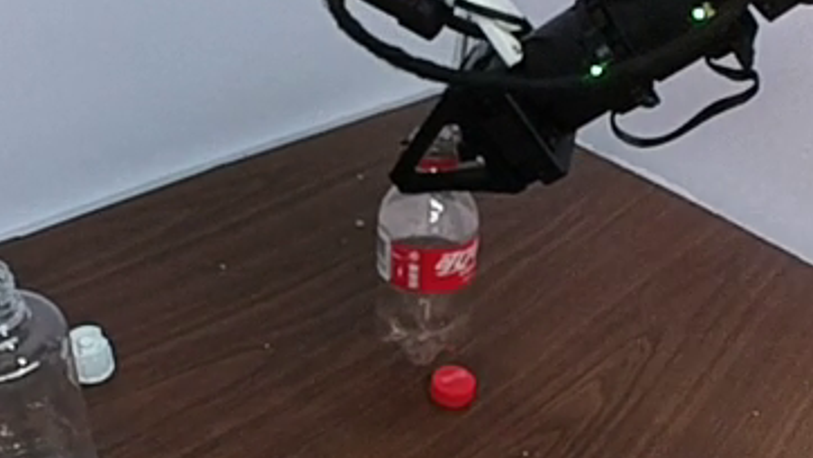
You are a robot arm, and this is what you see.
Q1. Now find how far the plain bottle at x=19, y=409 is from the labelled bottle at x=430, y=263. (Unit: centimetres) A rough figure will do. Tell me briefly.
A1. Approximately 24 cm.

Q2. The plain bottle at x=19, y=409 or the labelled bottle at x=430, y=263: which one is nearer the camera? Tell me briefly.
A2. The plain bottle is the nearer one.

Q3. Please work out how wide the labelled bottle at x=430, y=263 is. (Unit: centimetres) A rough figure will do. Tell me briefly.
A3. I'd put it at 6 cm.

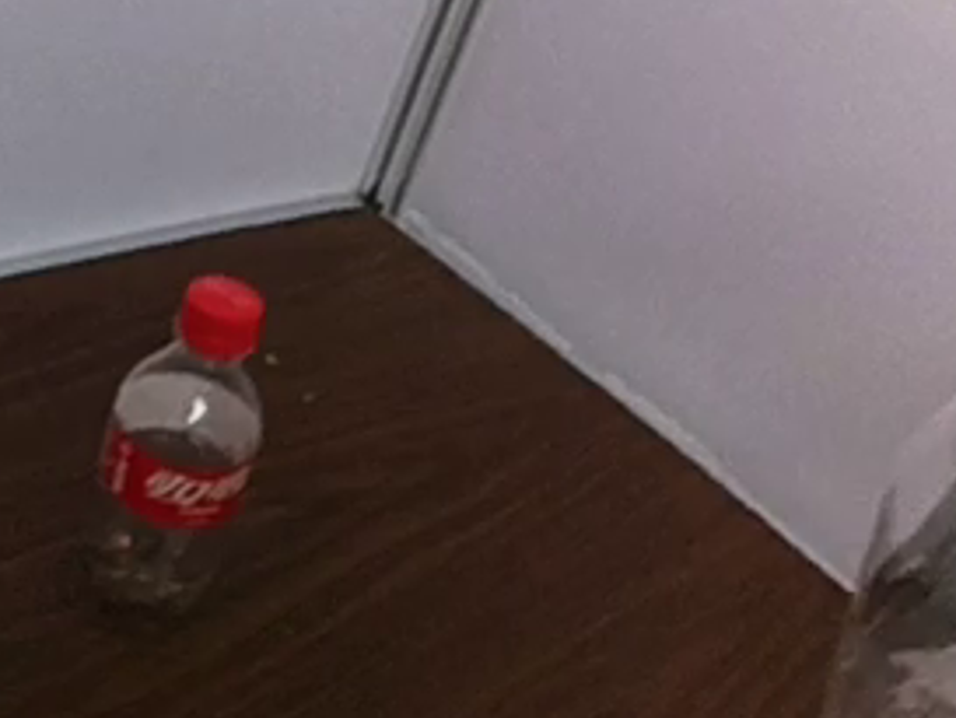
Q4. Please work out how wide the red-labelled bottle at x=176, y=457 is. (Unit: centimetres) A rough figure will do. Tell me briefly.
A4. I'd put it at 6 cm.

